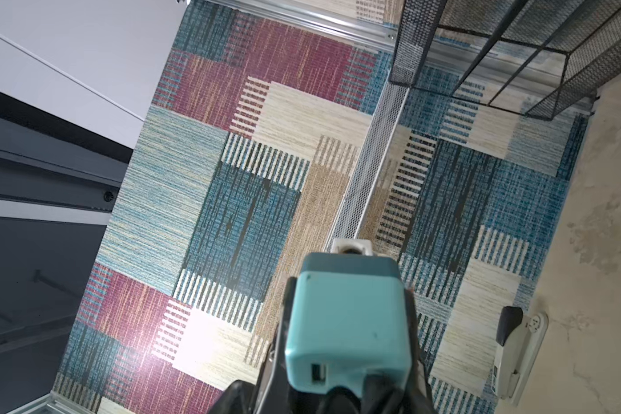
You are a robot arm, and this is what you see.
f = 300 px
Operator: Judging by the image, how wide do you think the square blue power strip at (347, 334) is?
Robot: 0.037 meters
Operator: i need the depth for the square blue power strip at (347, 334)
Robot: 0.092 meters
